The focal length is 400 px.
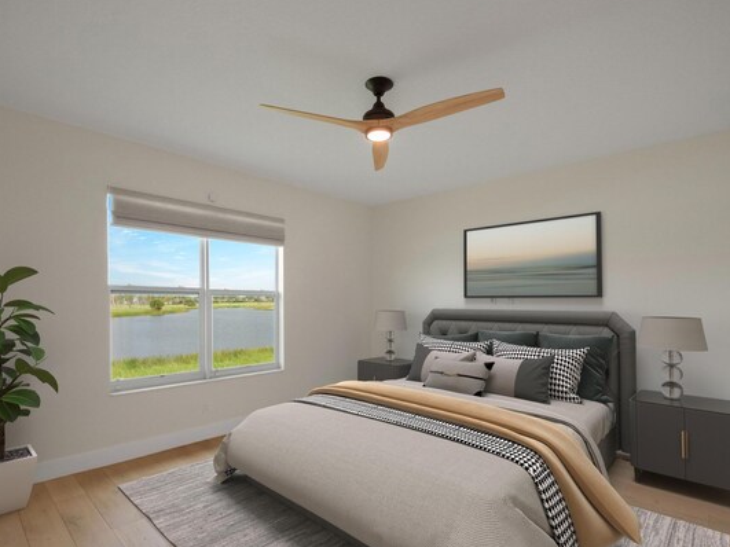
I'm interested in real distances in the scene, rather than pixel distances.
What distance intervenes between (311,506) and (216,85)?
237 centimetres

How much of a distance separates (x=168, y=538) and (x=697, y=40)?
363 cm

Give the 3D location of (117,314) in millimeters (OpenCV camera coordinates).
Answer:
(-2018, 331, 3143)

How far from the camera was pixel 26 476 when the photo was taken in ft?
7.40

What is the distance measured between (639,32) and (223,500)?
3.36m

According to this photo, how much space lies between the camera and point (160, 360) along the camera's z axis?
11.1 feet

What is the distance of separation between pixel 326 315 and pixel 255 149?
2070 millimetres

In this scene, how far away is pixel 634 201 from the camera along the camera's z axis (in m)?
3.44

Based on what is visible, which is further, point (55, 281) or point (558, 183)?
point (558, 183)

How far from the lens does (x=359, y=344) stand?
198 inches

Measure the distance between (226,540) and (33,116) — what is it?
3022 millimetres

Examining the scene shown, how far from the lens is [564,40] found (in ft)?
6.57

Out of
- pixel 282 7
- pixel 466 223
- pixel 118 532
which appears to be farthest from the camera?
pixel 466 223

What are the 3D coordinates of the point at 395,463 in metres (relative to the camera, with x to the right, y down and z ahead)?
(0.13, 0.87, 1.81)

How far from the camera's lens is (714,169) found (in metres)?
3.12

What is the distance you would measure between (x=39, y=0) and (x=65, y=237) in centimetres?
165

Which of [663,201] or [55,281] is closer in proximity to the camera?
[55,281]

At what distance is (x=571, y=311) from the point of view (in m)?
3.67

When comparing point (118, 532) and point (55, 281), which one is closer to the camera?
point (118, 532)

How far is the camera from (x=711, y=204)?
3.13m

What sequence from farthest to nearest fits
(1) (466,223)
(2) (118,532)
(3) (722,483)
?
(1) (466,223) → (3) (722,483) → (2) (118,532)

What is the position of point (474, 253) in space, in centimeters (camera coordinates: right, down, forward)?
(114, -20, 427)

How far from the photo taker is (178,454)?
3168 mm
